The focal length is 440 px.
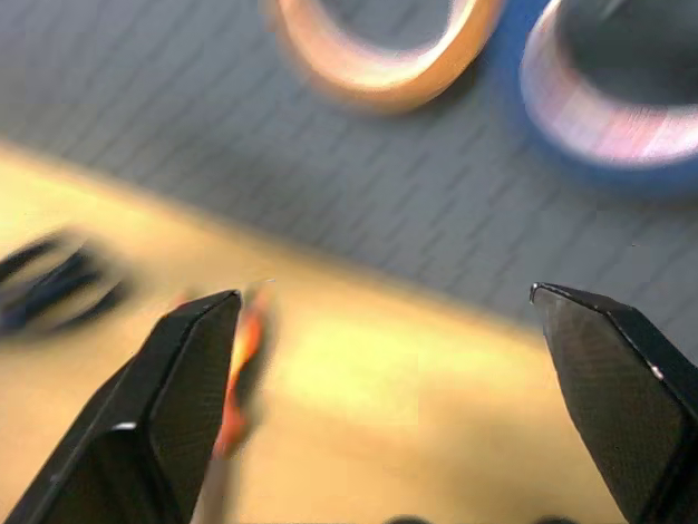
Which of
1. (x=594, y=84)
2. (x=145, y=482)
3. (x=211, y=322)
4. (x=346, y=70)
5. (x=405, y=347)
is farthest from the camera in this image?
(x=405, y=347)

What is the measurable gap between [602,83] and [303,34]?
0.132m

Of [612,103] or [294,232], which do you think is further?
[294,232]

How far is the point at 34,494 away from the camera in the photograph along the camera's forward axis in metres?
0.053

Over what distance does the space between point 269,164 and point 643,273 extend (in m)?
0.218

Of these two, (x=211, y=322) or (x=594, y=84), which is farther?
(x=594, y=84)

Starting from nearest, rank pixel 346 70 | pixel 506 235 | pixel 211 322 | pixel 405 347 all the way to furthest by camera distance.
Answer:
pixel 211 322 → pixel 346 70 → pixel 506 235 → pixel 405 347

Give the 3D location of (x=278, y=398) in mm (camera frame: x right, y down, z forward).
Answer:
(-40, 77, 246)

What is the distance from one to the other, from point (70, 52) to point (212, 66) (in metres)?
0.112

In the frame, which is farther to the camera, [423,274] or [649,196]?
[423,274]

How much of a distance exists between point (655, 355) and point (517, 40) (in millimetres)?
152

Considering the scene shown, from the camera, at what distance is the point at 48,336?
25.5 centimetres

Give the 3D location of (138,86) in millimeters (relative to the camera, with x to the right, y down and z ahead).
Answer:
(-133, -111, 274)

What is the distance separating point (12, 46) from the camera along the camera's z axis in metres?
0.296

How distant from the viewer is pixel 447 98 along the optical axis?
207mm

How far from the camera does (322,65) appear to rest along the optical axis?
0.691 ft

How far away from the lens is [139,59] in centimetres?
26.0

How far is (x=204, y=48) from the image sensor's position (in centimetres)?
23.8

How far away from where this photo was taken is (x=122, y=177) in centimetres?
34.2

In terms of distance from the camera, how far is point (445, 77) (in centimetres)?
19.8

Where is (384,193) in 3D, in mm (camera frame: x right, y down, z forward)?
(20, -40, 256)

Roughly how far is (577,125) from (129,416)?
20.0cm

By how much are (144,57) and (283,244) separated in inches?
5.72
